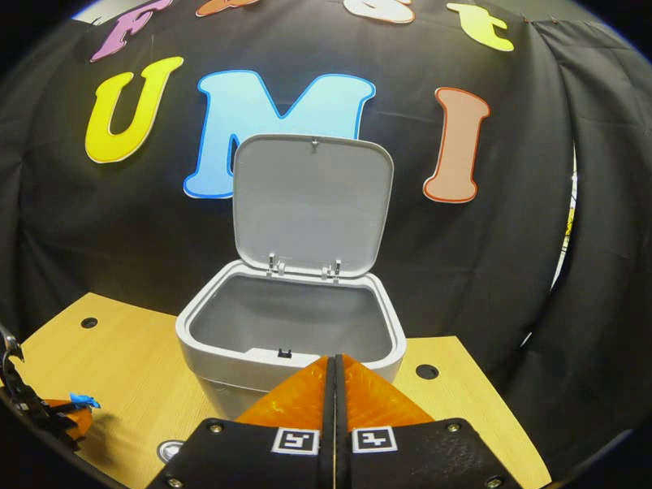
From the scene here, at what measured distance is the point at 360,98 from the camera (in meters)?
0.428

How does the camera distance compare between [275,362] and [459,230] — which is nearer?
[275,362]

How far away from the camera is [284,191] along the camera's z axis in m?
0.306

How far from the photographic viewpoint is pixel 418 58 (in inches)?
16.08

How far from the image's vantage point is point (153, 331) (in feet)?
1.657

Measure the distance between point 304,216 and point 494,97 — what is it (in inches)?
22.90

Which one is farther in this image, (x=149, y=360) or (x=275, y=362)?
(x=149, y=360)

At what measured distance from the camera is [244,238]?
0.336 m

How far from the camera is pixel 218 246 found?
1.662 feet

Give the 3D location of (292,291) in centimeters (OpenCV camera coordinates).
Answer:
(-4.7, 7.4, 35.7)

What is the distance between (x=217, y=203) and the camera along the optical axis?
0.471m

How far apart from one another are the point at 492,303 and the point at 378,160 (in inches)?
22.42

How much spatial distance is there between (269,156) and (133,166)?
0.396m

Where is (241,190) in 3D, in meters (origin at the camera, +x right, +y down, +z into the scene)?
(-0.105, -0.076, 0.305)

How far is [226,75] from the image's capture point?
1.259 ft

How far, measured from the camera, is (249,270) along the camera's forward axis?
34.5 cm

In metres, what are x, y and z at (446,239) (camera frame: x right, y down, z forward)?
(0.279, -0.015, 0.556)

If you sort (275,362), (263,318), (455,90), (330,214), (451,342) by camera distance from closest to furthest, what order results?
(275,362), (330,214), (263,318), (455,90), (451,342)

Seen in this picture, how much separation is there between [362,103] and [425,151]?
168mm

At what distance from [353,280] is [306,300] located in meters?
0.076

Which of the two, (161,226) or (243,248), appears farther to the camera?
(161,226)

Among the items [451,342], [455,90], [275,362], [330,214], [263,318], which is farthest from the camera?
[451,342]

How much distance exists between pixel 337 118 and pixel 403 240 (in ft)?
1.041
